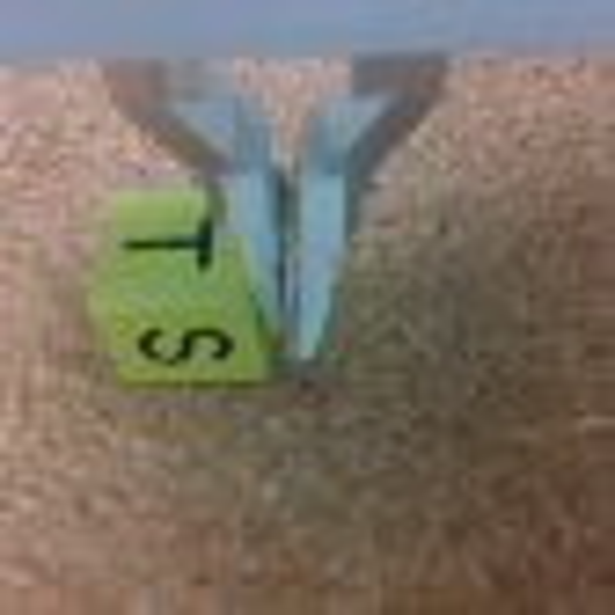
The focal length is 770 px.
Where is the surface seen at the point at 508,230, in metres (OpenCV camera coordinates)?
(0.053, -0.021, 0.211)

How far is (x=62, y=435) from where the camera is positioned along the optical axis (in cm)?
18.6

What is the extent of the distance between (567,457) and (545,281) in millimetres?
48

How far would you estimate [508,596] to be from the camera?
162 millimetres

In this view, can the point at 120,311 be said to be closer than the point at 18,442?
Yes

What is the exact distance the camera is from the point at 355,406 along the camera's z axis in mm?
186

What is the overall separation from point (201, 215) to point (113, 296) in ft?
0.085

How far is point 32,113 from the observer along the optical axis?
0.244 meters

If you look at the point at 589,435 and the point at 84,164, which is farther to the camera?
the point at 84,164

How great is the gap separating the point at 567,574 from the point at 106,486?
10.3 cm

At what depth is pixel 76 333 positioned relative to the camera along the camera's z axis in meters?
0.201

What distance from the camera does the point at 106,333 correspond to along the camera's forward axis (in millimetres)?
170

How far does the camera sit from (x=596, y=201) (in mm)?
215

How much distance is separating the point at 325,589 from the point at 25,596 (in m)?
0.064

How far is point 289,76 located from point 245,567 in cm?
15.3

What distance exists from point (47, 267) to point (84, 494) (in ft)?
0.221

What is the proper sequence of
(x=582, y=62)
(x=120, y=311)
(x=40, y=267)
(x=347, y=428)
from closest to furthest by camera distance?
(x=120, y=311), (x=347, y=428), (x=40, y=267), (x=582, y=62)

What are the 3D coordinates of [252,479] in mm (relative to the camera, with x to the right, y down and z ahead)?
(-14, 40, 178)

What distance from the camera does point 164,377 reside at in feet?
0.612

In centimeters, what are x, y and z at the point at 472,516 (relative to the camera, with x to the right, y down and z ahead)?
(3.5, 4.6, 17.1)

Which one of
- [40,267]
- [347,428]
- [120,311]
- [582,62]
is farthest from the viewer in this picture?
[582,62]

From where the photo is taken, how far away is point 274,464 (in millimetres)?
180

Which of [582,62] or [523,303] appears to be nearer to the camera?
[523,303]
